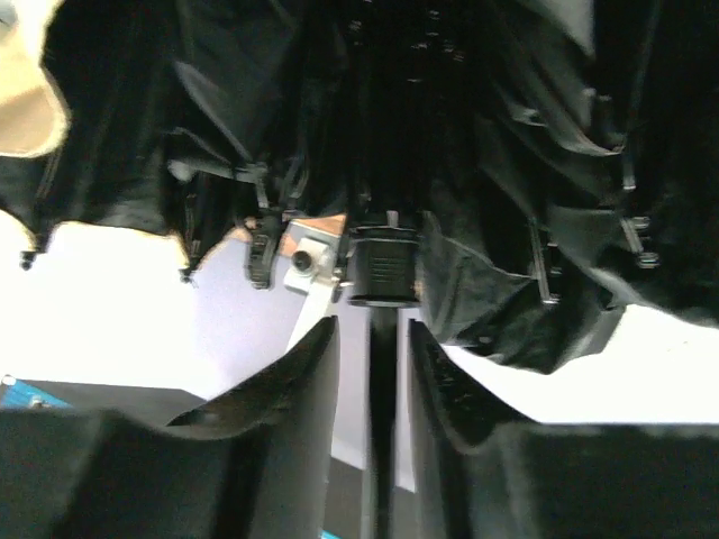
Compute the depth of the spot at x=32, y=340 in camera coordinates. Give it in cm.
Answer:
78.0 centimeters.
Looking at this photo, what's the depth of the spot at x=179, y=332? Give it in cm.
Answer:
83.6 centimeters.
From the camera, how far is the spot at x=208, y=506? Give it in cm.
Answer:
5.3 centimeters.
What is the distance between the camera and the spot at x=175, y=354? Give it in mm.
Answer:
824 millimeters.
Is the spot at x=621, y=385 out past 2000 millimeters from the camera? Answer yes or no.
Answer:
No.
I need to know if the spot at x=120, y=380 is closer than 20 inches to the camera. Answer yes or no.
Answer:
No.
